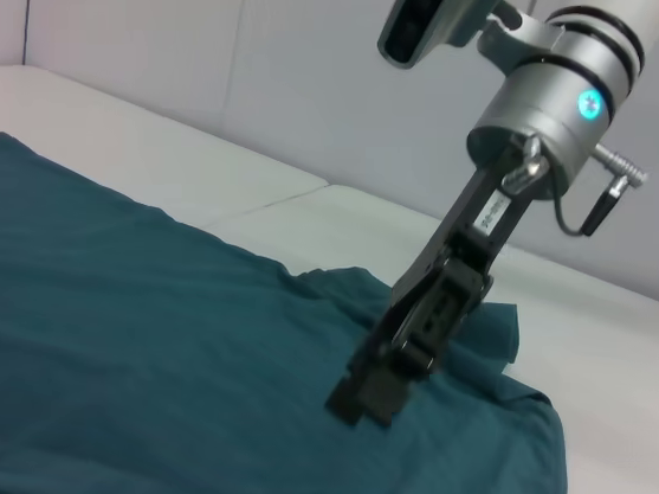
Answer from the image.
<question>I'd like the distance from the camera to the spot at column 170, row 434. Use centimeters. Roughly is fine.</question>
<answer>41 centimeters.</answer>
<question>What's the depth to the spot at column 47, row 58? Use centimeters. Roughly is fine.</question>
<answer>119 centimeters.</answer>
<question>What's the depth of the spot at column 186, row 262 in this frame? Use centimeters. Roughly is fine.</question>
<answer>63 centimeters.</answer>
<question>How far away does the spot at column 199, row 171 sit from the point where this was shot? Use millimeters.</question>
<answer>896 millimeters.</answer>
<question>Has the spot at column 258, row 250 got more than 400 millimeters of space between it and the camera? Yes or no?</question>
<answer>Yes.</answer>
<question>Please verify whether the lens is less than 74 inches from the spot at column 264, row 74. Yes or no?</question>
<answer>Yes.</answer>
